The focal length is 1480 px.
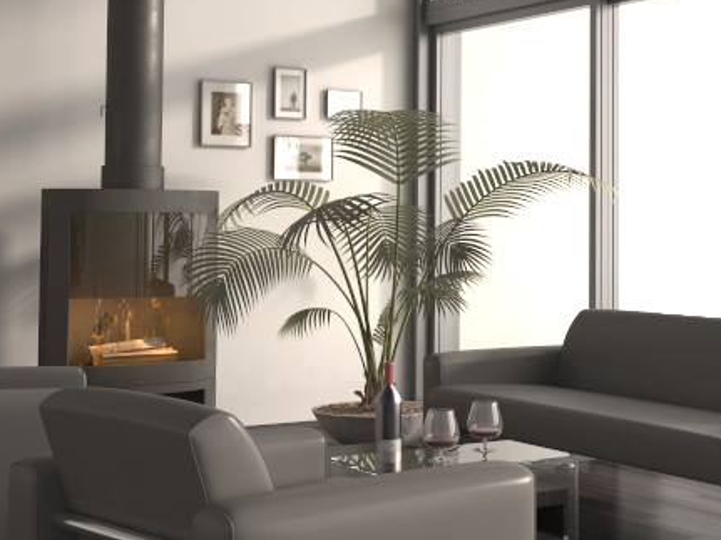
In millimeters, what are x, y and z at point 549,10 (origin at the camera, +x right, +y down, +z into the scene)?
(959, -1321, 7448)

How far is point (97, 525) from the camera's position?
3422 millimetres

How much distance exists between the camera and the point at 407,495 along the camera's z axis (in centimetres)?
319

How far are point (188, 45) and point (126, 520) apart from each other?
4.86 m

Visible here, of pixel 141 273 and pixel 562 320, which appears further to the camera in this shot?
pixel 562 320

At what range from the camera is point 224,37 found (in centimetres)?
800

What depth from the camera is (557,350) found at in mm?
6515

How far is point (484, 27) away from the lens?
808cm

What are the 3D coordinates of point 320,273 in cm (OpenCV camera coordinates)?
(-21, 1, 831)

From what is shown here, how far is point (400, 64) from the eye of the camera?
8.50 meters

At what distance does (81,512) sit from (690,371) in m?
2.90

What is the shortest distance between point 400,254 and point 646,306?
2.01 metres

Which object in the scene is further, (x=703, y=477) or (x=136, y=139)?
(x=136, y=139)

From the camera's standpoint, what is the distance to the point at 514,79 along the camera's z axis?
8.88 m

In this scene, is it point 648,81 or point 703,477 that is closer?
point 703,477

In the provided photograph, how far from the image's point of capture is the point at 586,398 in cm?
567

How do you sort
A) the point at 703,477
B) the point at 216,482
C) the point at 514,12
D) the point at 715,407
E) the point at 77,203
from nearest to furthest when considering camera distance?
the point at 216,482 < the point at 703,477 < the point at 715,407 < the point at 77,203 < the point at 514,12

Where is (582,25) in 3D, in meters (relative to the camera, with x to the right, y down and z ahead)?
(1.38, -1.52, 9.11)

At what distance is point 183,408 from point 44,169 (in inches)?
184

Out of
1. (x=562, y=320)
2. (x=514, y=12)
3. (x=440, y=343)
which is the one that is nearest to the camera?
(x=514, y=12)

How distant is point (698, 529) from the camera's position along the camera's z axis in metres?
5.27

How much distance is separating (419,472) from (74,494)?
814mm

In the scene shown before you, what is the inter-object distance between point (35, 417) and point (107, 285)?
2.11 m
